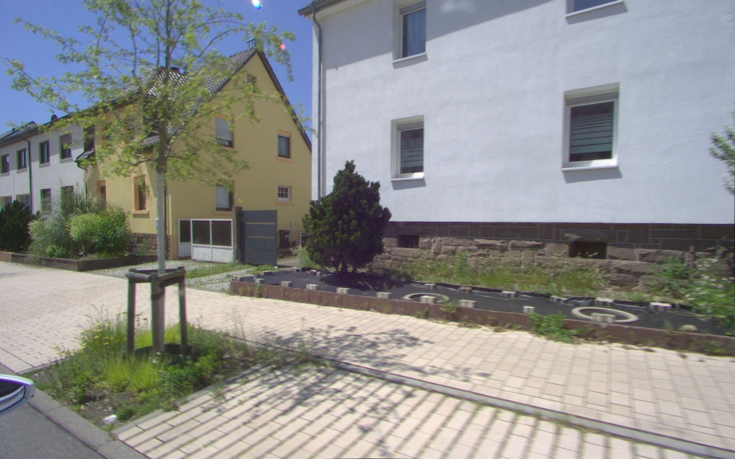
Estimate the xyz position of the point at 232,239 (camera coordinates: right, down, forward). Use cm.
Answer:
(-472, 9, 1308)

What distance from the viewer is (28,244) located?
1856cm

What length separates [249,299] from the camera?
25.0 ft

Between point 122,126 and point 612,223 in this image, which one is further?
point 612,223

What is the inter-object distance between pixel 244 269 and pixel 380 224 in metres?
5.71

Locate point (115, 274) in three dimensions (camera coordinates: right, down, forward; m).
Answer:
(-7.99, 1.15, 11.89)

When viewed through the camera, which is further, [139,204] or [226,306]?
[139,204]

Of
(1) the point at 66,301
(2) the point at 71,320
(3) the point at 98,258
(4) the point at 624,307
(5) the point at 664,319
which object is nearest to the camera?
(5) the point at 664,319

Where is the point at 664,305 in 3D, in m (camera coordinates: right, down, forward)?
(4.44, 0.99, 5.62)

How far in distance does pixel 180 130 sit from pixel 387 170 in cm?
569

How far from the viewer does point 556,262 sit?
727 cm

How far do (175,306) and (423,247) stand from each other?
5364mm

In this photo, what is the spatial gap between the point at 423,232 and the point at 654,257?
441cm

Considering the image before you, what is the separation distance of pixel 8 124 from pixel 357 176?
18.4ft

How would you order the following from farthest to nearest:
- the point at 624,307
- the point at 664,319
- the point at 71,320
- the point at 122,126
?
the point at 71,320, the point at 624,307, the point at 664,319, the point at 122,126

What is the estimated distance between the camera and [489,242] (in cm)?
806

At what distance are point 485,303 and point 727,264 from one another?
3757 millimetres

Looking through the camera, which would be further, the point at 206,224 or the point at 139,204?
the point at 139,204

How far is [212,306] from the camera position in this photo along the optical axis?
694 cm

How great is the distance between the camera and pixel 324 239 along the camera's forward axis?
7611 millimetres

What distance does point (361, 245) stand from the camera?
24.7 ft

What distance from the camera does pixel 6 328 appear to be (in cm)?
596

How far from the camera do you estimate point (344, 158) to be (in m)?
10.1
